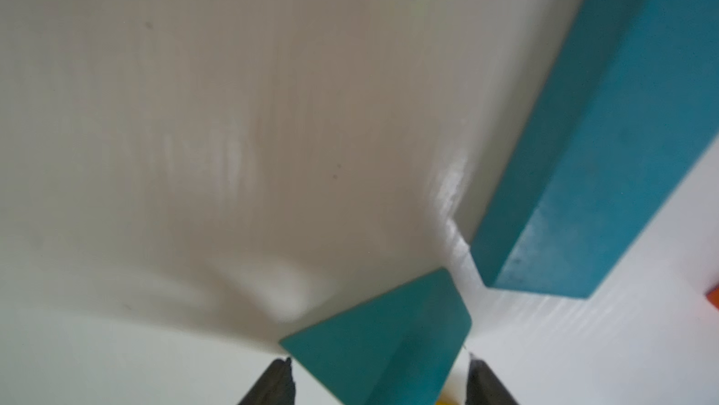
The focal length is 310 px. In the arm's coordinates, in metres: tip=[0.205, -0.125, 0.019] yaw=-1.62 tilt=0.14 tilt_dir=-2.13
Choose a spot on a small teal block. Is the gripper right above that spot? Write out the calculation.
Small teal block: pixel (366, 343)
Spot straight below the gripper: (379, 375)
Offset right in the image ≈ -0.004 m
Offset up in the image ≈ 0.018 m
Image right, in the arm's axes = (cos(yaw), sin(yaw)) = (cos(-1.62), sin(-1.62)) = (-0.049, -0.999)
Image up, in the arm's axes = (-sin(yaw), cos(yaw)) = (0.999, -0.049)
Move = offset right × image right + offset up × image up = -0.004 × (-0.049, -0.999) + 0.018 × (0.999, -0.049) = (0.018, 0.003) m
Target = tip + move = (0.205, -0.125) + (0.018, 0.003) = (0.223, -0.122) m
Distance to move = √(0.018² + 0.003²) = 0.018 m
Lined up (within 0.02 m)? 0.018 < 0.02, so yes
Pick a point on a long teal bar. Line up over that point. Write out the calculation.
Long teal bar: pixel (698, 3)
Spot straight below the gripper: (379, 375)
Offset right in the image ≈ 0.048 m
Offset up in the image ≈ 0.092 m
Image right, in the arm's axes = (cos(yaw), sin(yaw)) = (cos(-1.62), sin(-1.62)) = (-0.049, -0.999)
Image up, in the arm's axes = (-sin(yaw), cos(yaw)) = (0.999, -0.049)
Move = offset right × image right + offset up × image up = 0.048 × (-0.049, -0.999) + 0.092 × (0.999, -0.049) = (0.090, -0.052) m
Target = tip + move = (0.205, -0.125) + (0.090, -0.052) = (0.295, -0.177) m
Distance to move = √(0.090² + (-0.052)²) = 0.104 m
Lined up to begin with (within 0.02 m)? 0.104 ≥ 0.02, so no
